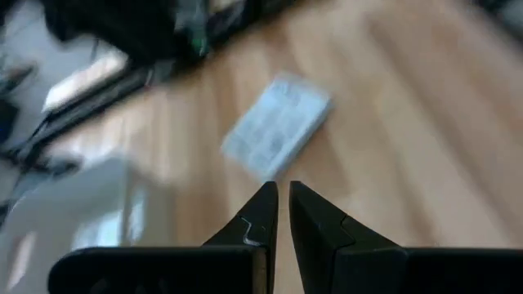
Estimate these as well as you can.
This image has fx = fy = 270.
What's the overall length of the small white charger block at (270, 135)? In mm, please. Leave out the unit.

129

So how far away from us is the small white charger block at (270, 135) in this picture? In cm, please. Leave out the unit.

30.0

